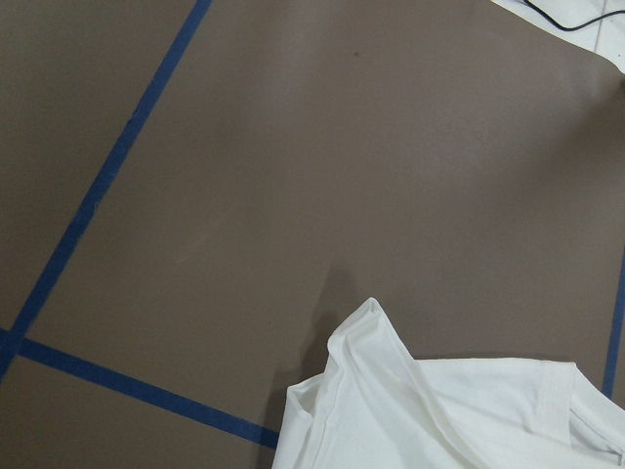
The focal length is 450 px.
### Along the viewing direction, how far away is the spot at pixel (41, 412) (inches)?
10.0

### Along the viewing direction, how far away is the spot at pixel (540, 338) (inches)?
13.5

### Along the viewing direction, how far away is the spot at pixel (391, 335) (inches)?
11.3

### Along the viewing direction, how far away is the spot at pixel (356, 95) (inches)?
13.8

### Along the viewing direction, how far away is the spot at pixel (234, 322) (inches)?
11.4

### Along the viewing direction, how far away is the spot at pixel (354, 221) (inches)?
12.8

